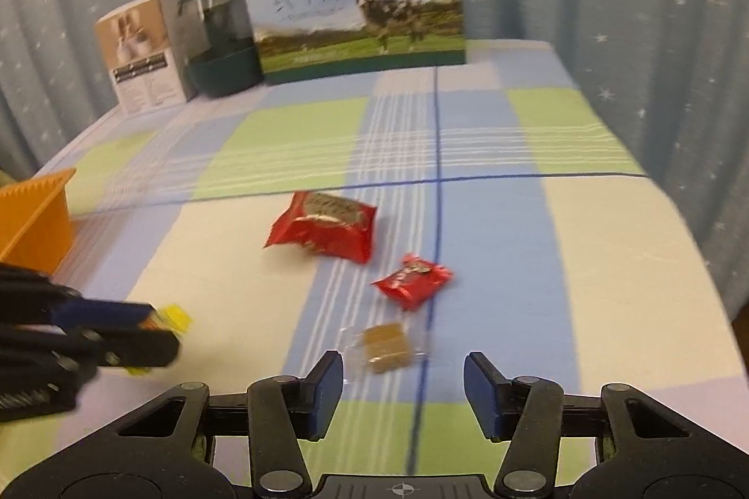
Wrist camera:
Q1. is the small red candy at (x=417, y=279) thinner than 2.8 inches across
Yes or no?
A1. Yes.

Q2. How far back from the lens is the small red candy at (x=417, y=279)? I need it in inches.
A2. 8.6 inches.

